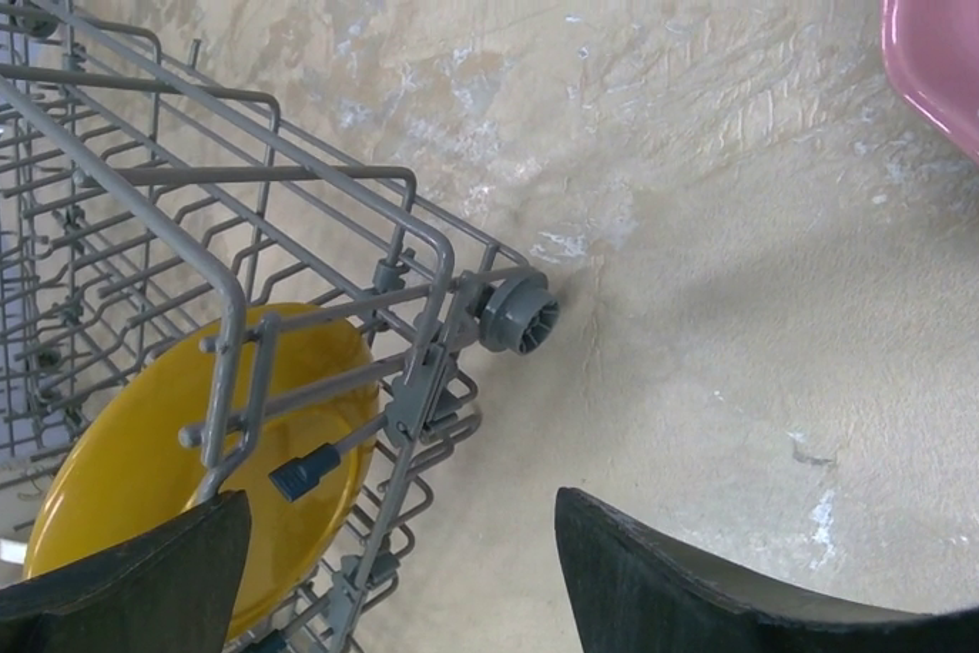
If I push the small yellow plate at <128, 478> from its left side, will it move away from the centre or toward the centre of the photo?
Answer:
toward the centre
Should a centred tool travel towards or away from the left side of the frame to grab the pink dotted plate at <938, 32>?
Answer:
away from
